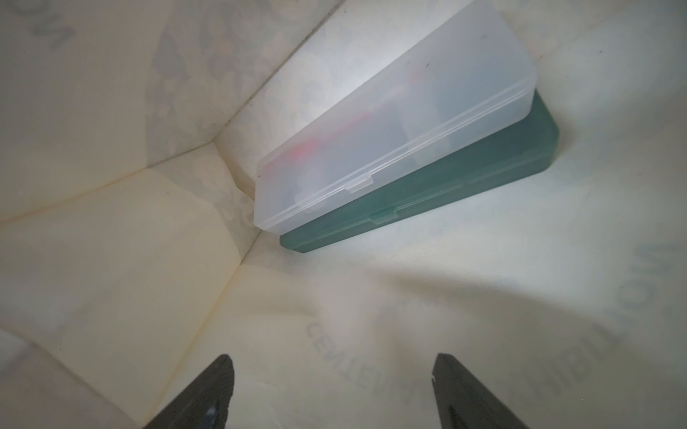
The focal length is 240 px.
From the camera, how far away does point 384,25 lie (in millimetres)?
174

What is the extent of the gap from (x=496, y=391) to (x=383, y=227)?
0.11 metres

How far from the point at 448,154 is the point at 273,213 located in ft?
0.46

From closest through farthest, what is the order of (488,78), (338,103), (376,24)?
(488,78) < (376,24) < (338,103)

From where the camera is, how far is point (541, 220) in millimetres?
125

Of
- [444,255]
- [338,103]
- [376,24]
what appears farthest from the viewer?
[338,103]

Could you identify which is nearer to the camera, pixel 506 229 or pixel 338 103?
pixel 506 229

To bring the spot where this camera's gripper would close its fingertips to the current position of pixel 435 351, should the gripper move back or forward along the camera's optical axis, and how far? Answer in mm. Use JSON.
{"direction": "forward", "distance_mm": 40}

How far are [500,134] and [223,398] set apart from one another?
173mm

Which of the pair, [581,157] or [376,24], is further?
[376,24]

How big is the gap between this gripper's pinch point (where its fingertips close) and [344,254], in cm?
11.7

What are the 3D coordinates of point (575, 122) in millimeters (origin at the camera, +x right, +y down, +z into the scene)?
(133, -52, 133)

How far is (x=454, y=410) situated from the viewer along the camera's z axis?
79 millimetres

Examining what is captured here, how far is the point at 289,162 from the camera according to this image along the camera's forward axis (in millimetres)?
216

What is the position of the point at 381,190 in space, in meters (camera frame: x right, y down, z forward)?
(0.033, -0.022, 0.174)

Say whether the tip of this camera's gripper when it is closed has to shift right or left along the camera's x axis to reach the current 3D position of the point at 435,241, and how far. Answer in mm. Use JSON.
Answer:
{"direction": "right", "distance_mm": 67}

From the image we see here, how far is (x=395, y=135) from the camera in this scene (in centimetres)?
15.1

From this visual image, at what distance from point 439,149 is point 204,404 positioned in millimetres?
155

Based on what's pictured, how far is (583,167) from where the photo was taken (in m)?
0.12

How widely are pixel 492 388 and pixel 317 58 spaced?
0.763 ft

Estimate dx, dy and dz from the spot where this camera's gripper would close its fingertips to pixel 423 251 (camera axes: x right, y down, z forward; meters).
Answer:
(0.060, -0.033, 0.069)

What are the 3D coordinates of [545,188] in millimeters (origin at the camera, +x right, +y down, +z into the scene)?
(114, -17, 130)

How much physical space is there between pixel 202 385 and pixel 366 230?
0.488 feet

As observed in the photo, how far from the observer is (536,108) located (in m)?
0.12

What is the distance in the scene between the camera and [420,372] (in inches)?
5.29

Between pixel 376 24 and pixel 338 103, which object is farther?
pixel 338 103

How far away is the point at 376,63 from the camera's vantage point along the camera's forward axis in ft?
0.62
